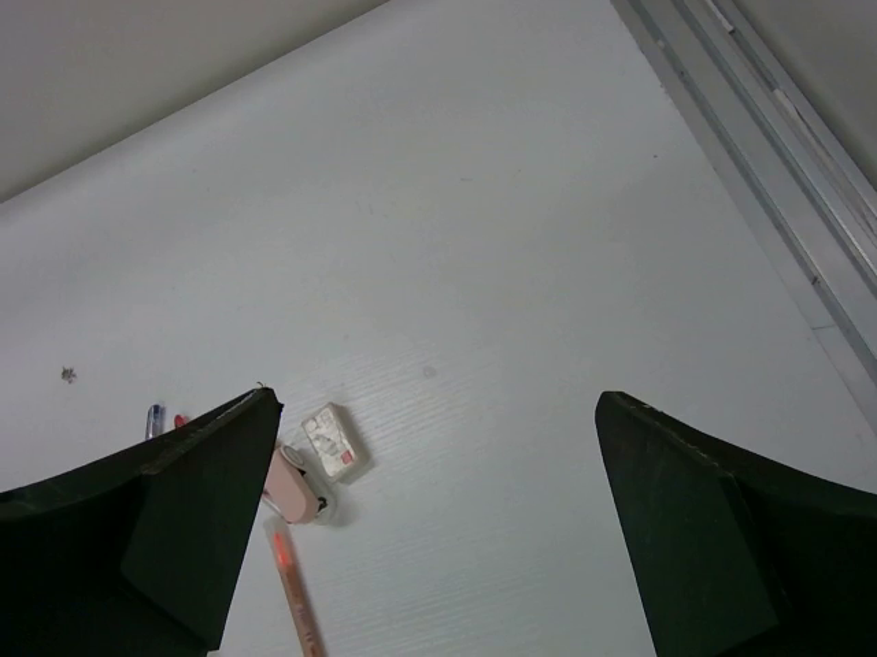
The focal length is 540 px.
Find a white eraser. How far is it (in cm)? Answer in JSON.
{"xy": [333, 441], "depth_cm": 41.3}
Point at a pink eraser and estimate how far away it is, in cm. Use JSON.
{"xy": [288, 492], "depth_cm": 39.0}
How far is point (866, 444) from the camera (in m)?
0.33
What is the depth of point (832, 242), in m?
0.37
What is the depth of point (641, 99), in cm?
43.9
